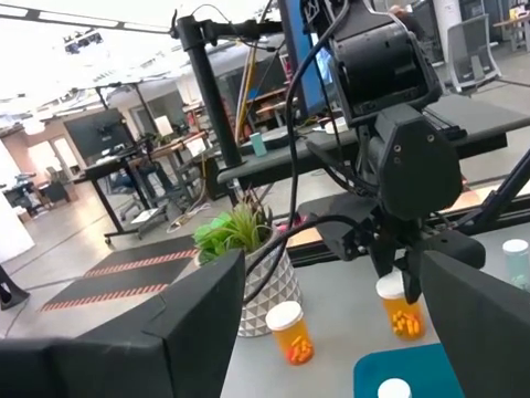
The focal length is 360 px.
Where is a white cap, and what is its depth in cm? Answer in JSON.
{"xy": [285, 314], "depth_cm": 42.7}
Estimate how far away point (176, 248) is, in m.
3.24
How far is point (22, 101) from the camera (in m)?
4.42
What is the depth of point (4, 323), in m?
2.91
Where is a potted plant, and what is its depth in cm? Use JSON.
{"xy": [239, 230], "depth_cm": 48.8}
